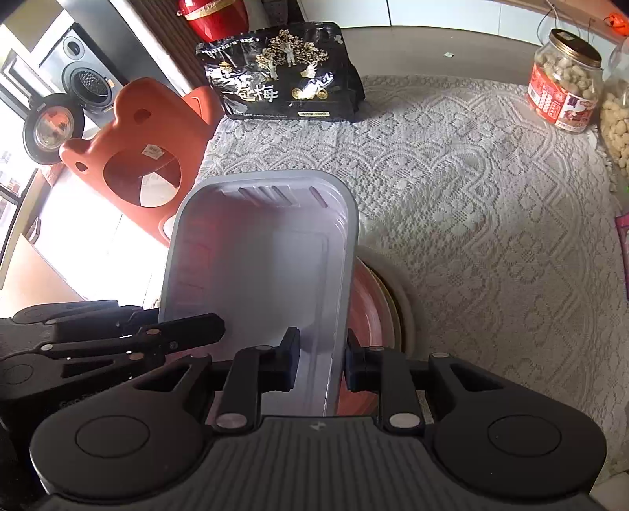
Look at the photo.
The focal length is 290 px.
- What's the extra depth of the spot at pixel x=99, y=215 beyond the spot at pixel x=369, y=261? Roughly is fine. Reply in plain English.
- Roughly 94 centimetres.
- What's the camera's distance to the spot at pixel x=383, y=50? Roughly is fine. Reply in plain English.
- 107 centimetres or so.
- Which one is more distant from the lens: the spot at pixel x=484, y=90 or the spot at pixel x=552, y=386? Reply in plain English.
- the spot at pixel x=484, y=90
